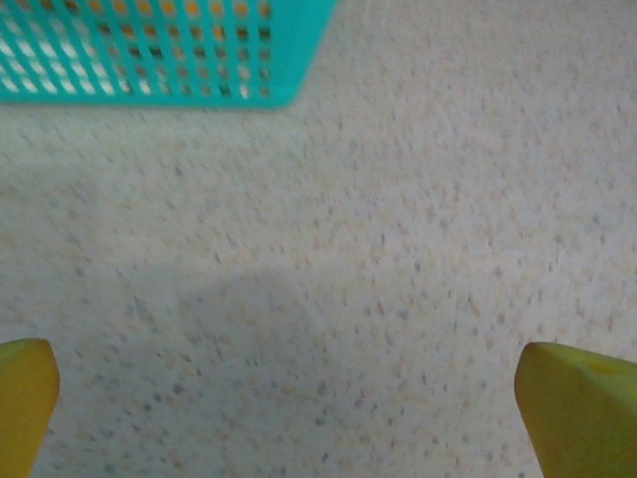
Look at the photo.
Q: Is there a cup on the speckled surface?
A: No, there isn't
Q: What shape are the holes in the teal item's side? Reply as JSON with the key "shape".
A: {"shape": "rectangular"}
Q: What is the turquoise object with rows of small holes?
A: A plastic basket
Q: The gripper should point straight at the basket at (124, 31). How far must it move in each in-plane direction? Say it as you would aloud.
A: seven centimetres to the left, then four centimetres up
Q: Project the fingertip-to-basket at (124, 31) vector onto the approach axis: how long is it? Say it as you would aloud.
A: sixteen centimetres
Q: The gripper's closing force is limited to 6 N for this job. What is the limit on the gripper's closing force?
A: The closing force is limited to 6 N.
